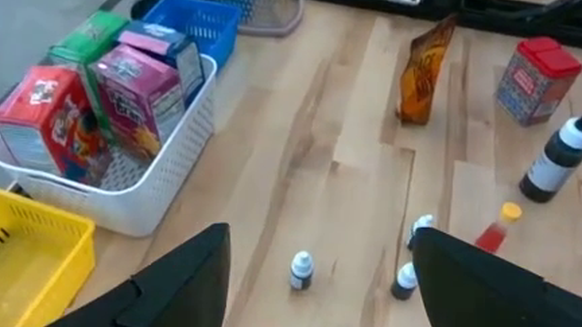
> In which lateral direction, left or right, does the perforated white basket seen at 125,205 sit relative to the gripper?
left
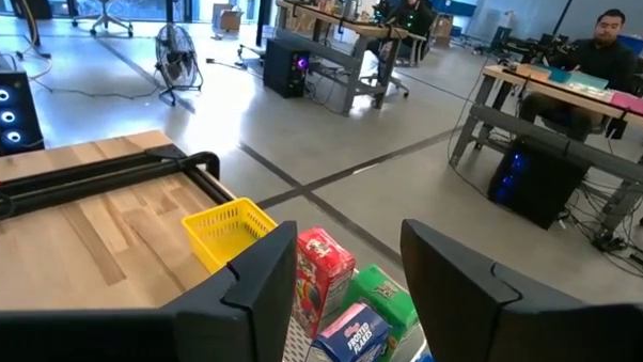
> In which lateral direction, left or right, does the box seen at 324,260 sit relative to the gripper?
left
